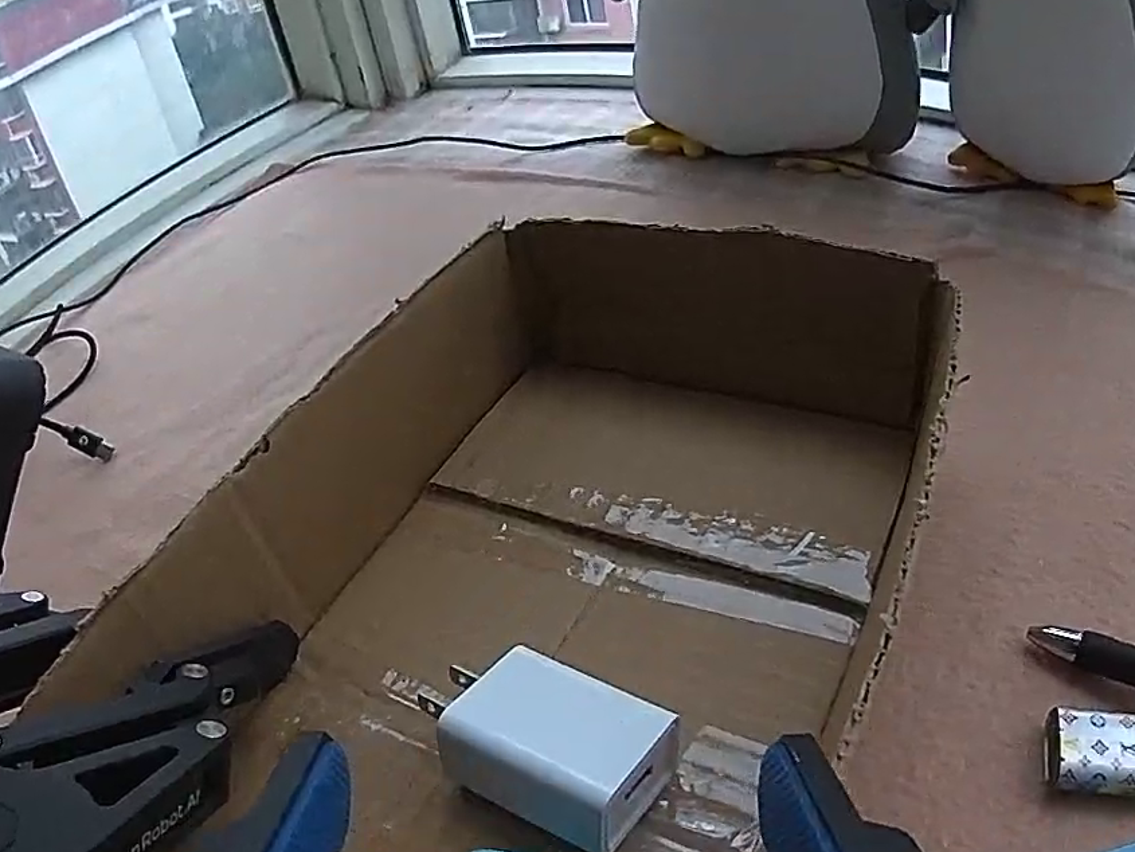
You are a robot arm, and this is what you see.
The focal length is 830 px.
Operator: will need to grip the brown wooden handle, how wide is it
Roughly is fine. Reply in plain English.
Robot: I can't see the brown wooden handle here.
